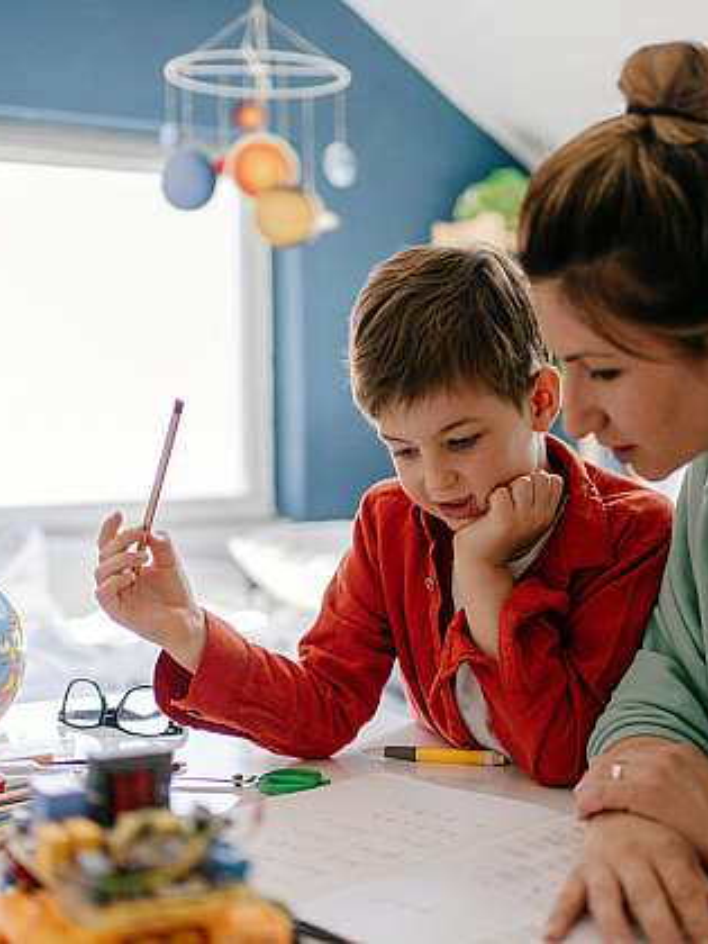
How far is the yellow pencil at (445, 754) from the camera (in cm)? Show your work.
Edge pixels: (382, 751), (508, 761)
True size across the line of sight ≈ 11.3 cm
Size in pixels = √((508 - 382)² + (761 - 751)²) = 126 px
Focal length ≈ 1390 px
Depth = focal length · true size / size in pixels = 1390 · 11.3 / 126 = 124.7 cm
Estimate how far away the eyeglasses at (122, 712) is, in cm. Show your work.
Edge pixels: (56, 717), (182, 728)
True size across the line of sight ≈ 12.7 cm
Size in pixels = √((182 - 56)² + (728 - 717)²) = 126 px
Depth = focal length · true size / size in pixels = 1390 · 12.7 / 126 = 140.1 cm
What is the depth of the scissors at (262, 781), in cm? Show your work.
Edge pixels: (173, 788), (330, 778)
True size across the line of sight ≈ 13.3 cm
Size in pixels = √((330 - 173)² + (788 - 778)²) = 157 px
Depth = focal length · true size / size in pixels = 1390 · 13.3 / 157 = 117.8 cm
